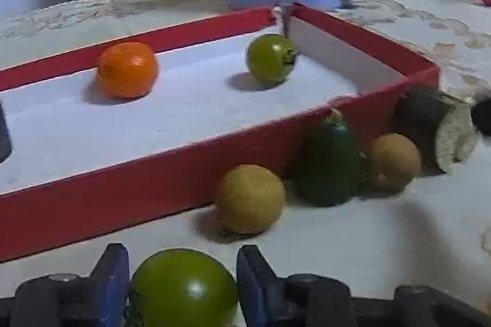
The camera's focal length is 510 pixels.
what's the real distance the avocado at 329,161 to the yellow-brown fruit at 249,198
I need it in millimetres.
~40 mm
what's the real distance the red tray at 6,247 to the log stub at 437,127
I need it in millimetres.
~202 mm
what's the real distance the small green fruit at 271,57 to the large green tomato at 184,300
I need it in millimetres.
~225 mm
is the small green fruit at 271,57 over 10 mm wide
yep
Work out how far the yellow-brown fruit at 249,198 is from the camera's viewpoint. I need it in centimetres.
~20.0 cm
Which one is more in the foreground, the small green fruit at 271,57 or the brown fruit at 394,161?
the brown fruit
